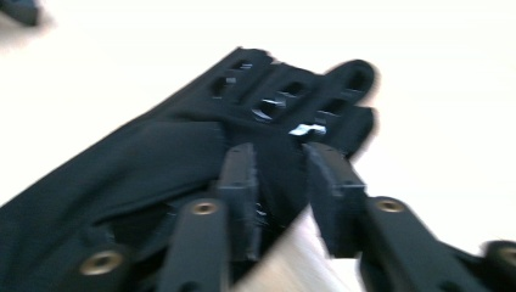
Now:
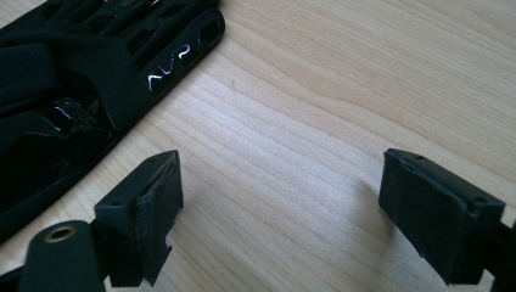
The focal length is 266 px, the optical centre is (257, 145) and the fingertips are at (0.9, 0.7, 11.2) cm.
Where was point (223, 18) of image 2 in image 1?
[374, 116]
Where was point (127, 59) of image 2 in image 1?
[290, 150]
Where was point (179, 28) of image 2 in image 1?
[339, 126]
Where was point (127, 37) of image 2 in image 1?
[289, 128]
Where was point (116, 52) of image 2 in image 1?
[278, 143]
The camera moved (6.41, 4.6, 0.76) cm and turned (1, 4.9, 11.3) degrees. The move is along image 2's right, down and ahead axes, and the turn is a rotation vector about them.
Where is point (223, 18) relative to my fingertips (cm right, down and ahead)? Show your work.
In image 1: (374, 116)
Lens distortion: small
Without the rotation = (374, 116) rotated by (-1, -4.9, -11.3) degrees = (341, 102)
Disparity in x = 341 - 223 = 118 px
Pixels from centre = 341 - 257 = 84 px
Depth = (focal length × move right - pixels from centre × move ahead) / disparity = (266 × 6.41 - 84 × 0.76) / 118 = (1705.06 - 63.84) / 118 = 1641.22 / 118 = 13.9 cm
Right of the camera = (x - centre x) × depth / focal length = (223 - 257) × 13.9 / 266 = -1.8 cm
Down from the camera = (y - centre y) × depth / focal length = (18 - 145) × 13.9 / 266 = -6.6 cm
From the fingertips = (right, down, depth) - fingertips = (-1.8, -6.6, 13.9) - (0.9, 0.7, 11.2) = (-2.7, -7.3, 2.7) cm
Between the fingers? no
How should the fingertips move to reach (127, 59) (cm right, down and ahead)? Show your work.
In image 1: (290, 150)
Lens distortion: small
Without the rotation = (290, 150) rotated by (-1, -4.9, -11.3) degrees = (268, 150)
Disparity in x = 268 - 127 = 141 px
Pixels from centre = 268 - 257 = 11 px
Depth = (focal length × move right - pixels from centre × move ahead) / disparity = (266 × 6.41 - 11 × 0.76) / 141 = (1705.06 - 8.36) / 141 = 1696.7 / 141 = 12.0 cm
Right of the camera = (x - centre x) × depth / focal length = (127 - 257) × 12.0 / 266 = -5.9 cm
Down from the camera = (y - centre y) × depth / focal length = (59 - 145) × 12.0 / 266 = -3.9 cm
From the fingertips = (right, down, depth) - fingertips = (-5.9, -3.9, 12.0) - (0.9, 0.7, 11.2) = (-6.8, -4.6, 0.8) cm
Between the fingers? no
